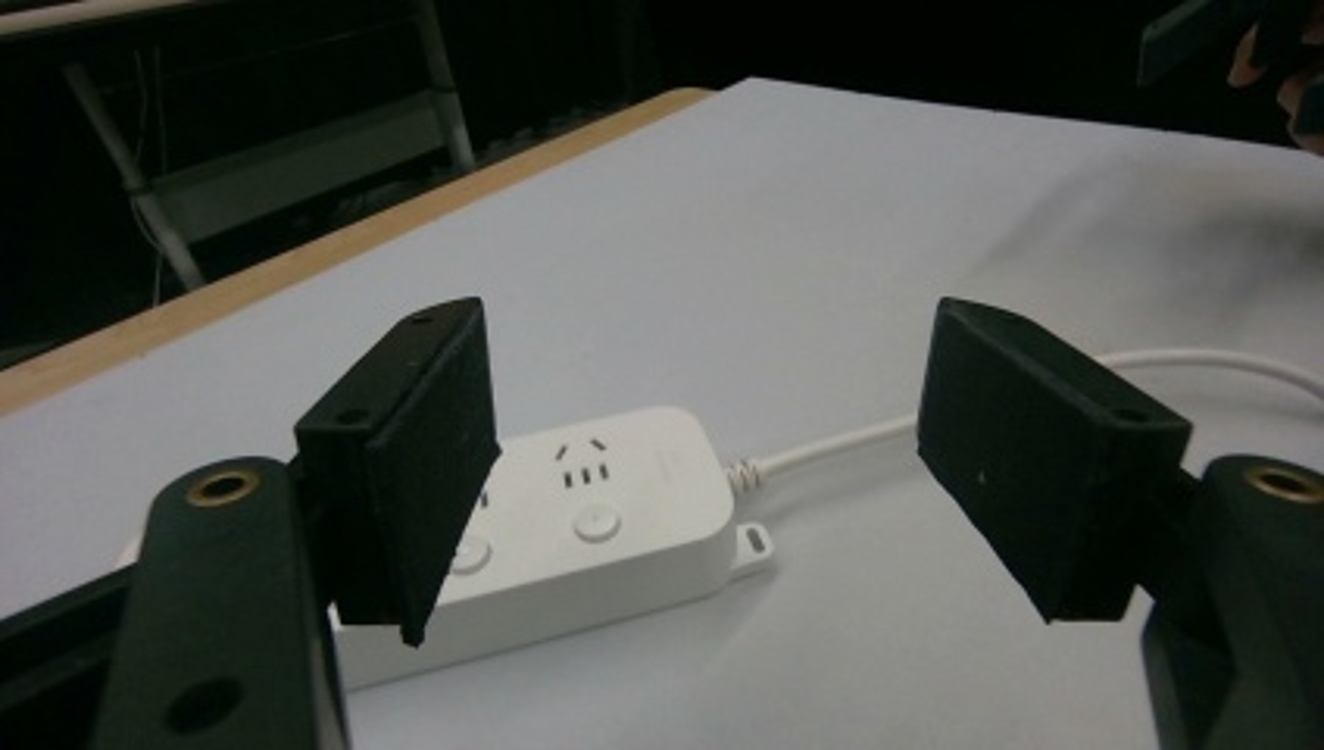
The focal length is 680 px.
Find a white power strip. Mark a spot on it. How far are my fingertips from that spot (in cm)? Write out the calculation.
Where the fingertips would meet: at (692, 346), depth ≈ 10.8 cm
White power strip: at (604, 539), depth ≈ 21.6 cm
Ahead = object depth - fingertip depth = 21.6 - 10.8 = 10.8 cm
Right of the fingertips ≈ -2.3 cm
Down from the fingertips ≈ 5.7 cm
Total distance = √(ahead² + right² + down²) = √(10.8² + (-2.3)² + 5.7²) = 12.4 cm
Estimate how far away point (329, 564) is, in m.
0.08
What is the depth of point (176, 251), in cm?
134.1
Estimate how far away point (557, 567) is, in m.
0.21
